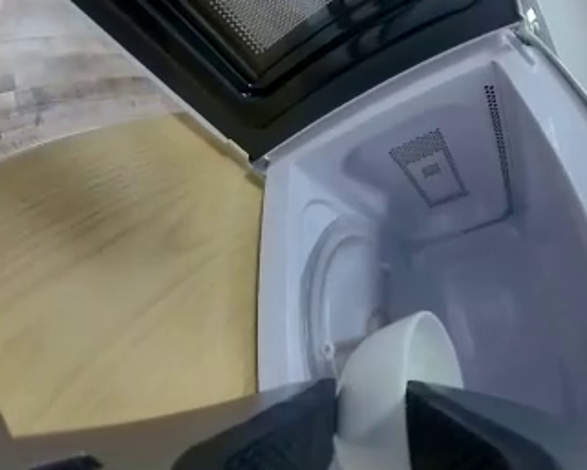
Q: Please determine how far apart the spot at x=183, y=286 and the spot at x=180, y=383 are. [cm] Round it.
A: 6
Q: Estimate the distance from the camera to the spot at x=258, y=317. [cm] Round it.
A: 20
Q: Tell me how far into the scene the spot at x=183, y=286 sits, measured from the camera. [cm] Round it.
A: 19
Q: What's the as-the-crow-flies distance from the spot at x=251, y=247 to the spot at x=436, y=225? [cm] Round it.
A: 28
